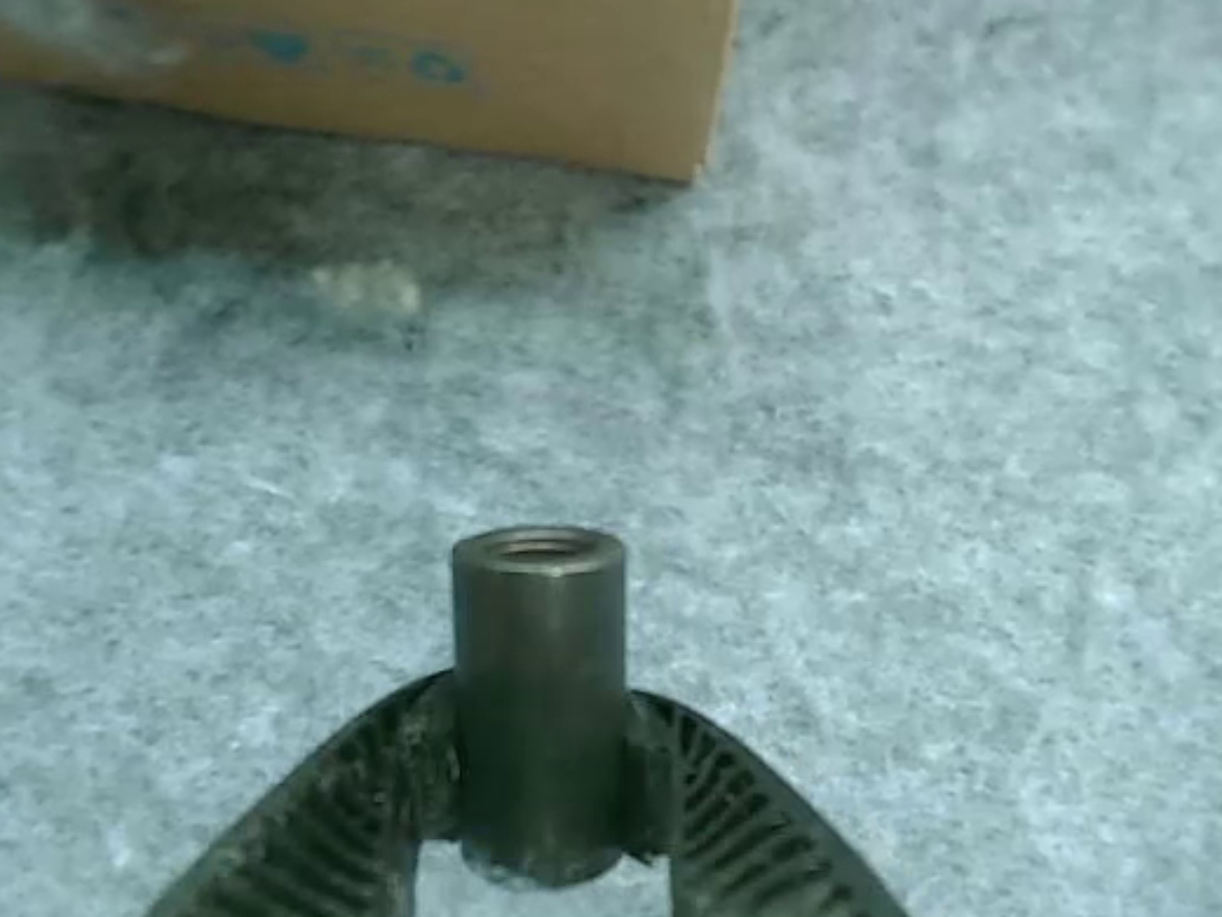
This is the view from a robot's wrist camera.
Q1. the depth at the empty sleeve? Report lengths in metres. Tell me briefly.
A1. The estimated depth of the empty sleeve from the camera is 0.10m.

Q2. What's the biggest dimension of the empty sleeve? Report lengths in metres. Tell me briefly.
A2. The overall length of the empty sleeve works out to 0.04m.

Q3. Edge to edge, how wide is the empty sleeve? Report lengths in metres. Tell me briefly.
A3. The span of the empty sleeve from edge to edge is 0.02m.

